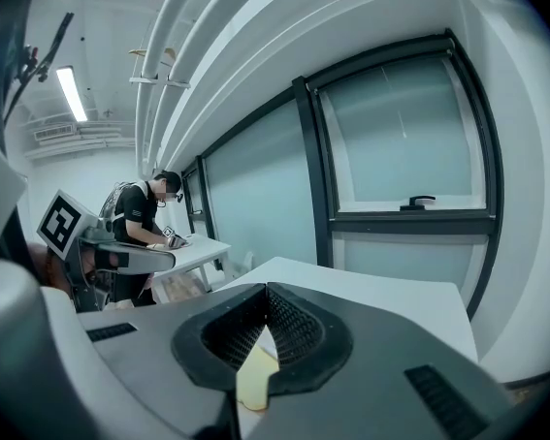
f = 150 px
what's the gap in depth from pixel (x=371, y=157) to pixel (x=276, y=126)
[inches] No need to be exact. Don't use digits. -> thirteen inches
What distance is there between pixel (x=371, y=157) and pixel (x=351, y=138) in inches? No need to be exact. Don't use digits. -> six inches
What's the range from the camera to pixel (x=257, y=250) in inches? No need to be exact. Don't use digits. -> fifty-seven inches
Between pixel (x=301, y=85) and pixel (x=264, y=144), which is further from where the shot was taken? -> pixel (x=264, y=144)
